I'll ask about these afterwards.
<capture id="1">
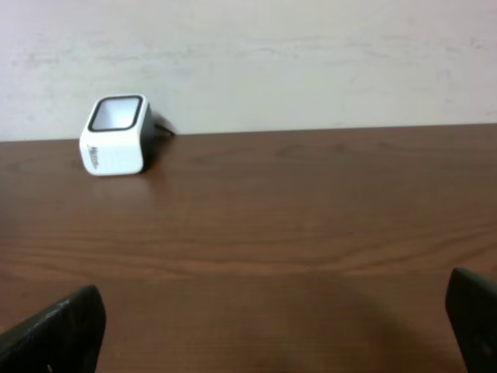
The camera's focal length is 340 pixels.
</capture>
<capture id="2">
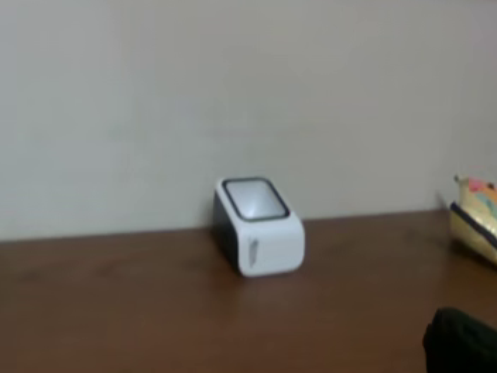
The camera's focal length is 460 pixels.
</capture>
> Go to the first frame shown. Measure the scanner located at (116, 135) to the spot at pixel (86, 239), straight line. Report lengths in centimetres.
approx. 16.3 cm
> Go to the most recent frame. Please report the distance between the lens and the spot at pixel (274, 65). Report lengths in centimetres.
approx. 63.9 cm
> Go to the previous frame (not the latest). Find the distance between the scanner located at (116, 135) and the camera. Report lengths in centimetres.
approx. 48.1 cm
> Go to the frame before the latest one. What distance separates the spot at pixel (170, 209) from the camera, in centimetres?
approx. 42.2 cm
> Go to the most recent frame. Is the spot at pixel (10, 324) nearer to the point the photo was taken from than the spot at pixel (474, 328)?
no
